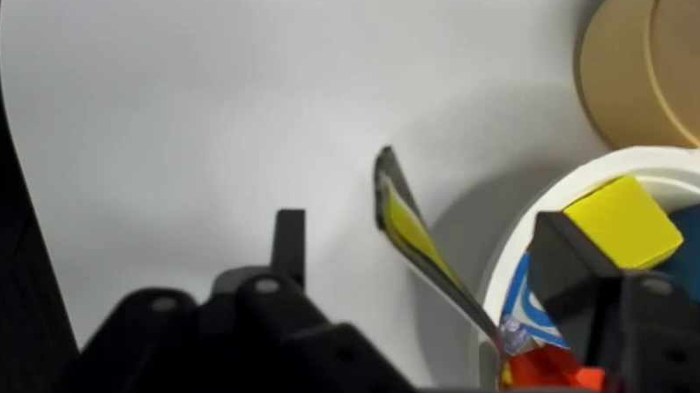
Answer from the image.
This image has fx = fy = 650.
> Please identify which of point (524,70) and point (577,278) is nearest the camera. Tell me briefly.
Closer: point (577,278)
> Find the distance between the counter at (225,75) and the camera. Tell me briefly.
That's 10.4 in.
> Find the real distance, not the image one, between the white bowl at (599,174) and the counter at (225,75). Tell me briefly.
5.9 in or so.
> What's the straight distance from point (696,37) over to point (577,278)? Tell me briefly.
Roughly 5.8 in.
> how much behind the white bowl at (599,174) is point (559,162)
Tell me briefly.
Point (559,162) is farther by 2.5 in.
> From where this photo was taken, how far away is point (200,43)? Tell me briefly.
Roughly 10.3 in.
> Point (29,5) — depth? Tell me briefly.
Depth: 9.6 in.
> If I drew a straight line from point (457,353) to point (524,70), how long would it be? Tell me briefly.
My estimate is 5.2 in.
